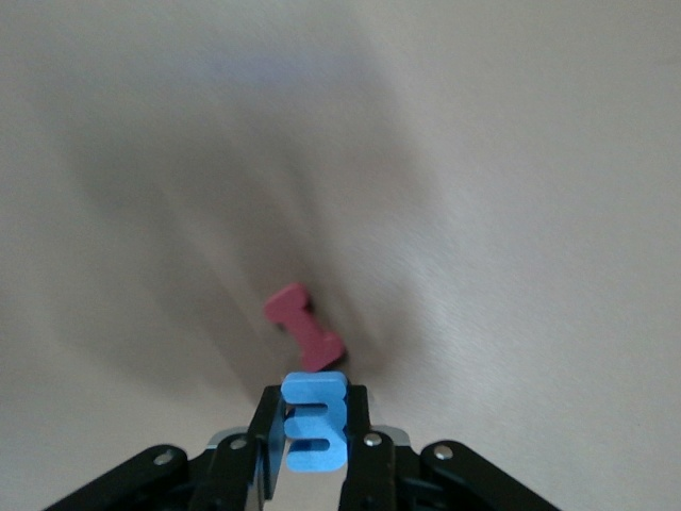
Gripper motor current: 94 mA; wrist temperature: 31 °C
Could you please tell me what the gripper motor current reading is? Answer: The gripper motor current is 94 mA.
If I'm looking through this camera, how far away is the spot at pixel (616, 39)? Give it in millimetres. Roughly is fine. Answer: 146 millimeters.
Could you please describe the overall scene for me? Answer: A black two-fingered gripper is holding a blue piece with a wavy, letter-like outline. Just beyond it, a dark pinkish-red piece shaped like a letter I lies on a plain, pale surface. Soft shadows spread across the surface around the red piece.
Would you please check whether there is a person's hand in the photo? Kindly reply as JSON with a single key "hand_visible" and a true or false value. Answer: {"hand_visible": false}
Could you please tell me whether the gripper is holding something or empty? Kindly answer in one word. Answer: Holding
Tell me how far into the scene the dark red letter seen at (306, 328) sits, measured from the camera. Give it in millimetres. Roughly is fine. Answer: 151 millimeters.
